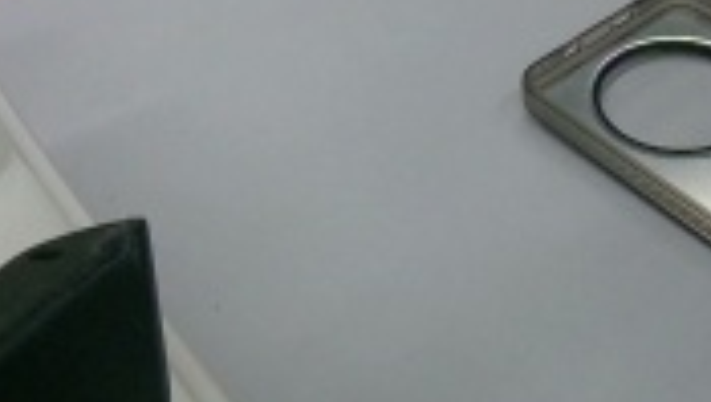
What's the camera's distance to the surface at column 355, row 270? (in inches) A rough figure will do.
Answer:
10
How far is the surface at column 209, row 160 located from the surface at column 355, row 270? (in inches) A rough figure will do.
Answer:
3
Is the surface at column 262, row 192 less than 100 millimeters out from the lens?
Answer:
Nope
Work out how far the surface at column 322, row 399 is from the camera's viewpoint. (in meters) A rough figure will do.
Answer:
0.22
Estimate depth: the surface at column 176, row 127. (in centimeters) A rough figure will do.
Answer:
31
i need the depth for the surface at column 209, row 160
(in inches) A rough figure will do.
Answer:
12
